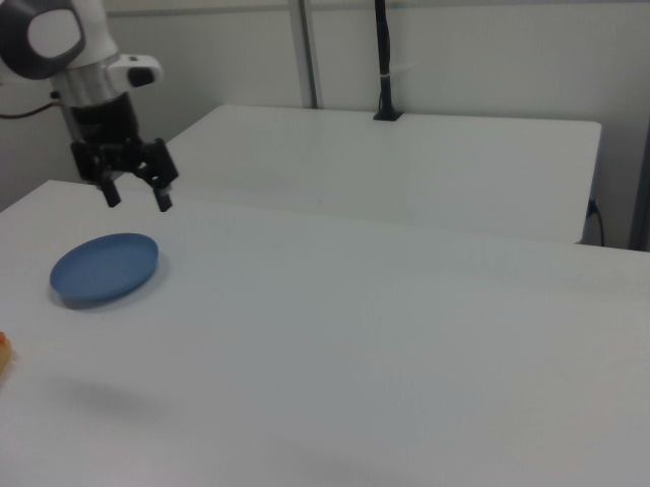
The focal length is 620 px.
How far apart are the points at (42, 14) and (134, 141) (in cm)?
20.3
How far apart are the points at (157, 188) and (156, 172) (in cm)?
3.0
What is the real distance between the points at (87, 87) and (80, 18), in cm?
8.0
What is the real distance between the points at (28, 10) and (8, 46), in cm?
4.3
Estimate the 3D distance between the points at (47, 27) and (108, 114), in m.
0.14
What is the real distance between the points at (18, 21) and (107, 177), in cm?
28.6
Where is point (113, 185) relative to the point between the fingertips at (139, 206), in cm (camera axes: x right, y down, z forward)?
-4.1, -3.2, 0.8
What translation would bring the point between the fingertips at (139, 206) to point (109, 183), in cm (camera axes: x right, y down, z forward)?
-4.4, -3.4, 0.1
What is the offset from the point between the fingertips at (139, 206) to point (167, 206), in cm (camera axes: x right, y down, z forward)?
4.8, 0.2, -3.1
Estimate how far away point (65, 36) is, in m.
0.68
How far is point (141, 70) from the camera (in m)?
0.77
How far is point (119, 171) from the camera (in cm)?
84.8
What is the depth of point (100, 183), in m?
0.87
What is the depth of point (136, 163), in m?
0.83
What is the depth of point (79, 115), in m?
0.78
